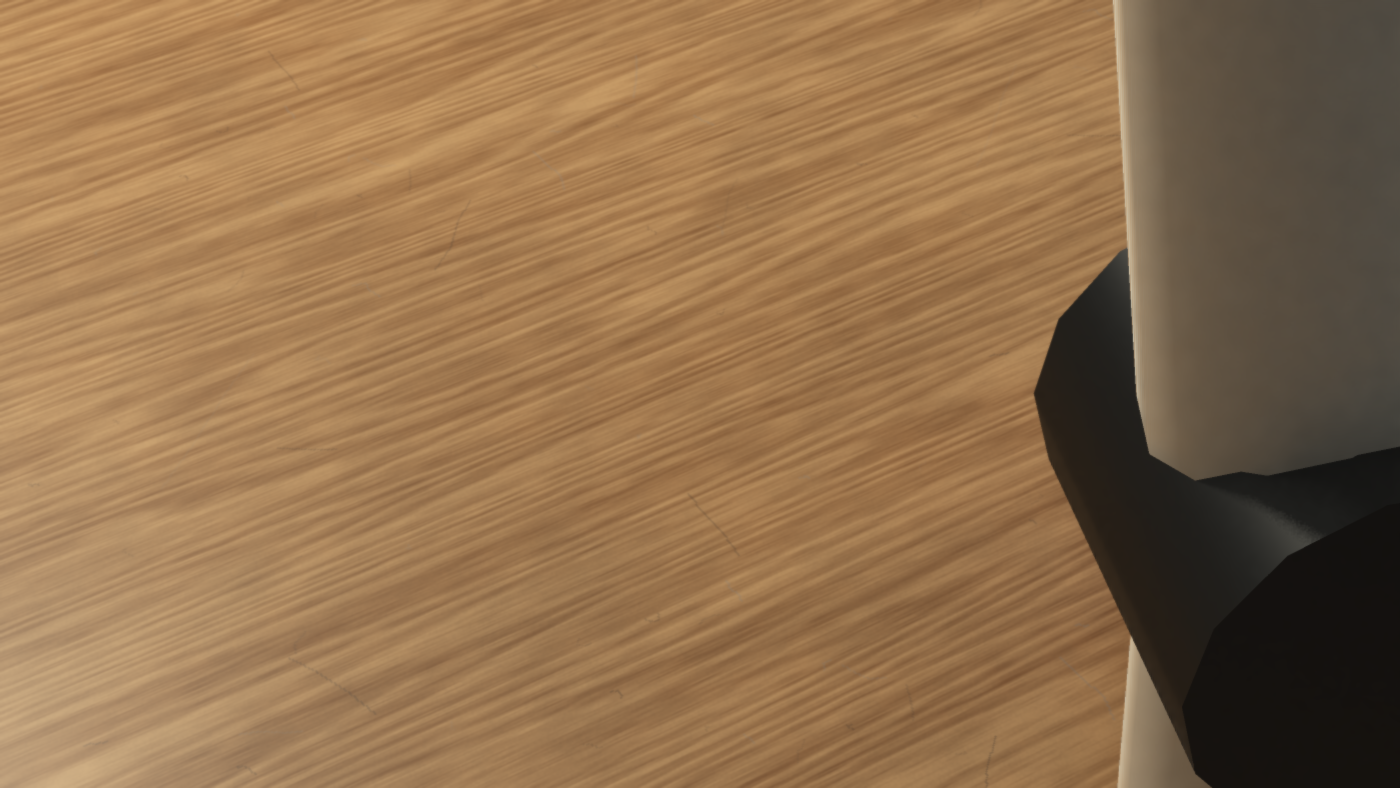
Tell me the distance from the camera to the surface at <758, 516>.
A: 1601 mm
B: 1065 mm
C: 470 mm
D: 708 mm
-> D
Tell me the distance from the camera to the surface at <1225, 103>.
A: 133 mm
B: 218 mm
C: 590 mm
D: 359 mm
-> D
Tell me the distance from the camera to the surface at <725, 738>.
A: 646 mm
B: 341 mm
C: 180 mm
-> A
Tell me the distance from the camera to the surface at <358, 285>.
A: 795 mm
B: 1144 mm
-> A
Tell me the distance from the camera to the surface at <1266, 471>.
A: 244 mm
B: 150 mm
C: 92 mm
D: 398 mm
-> D
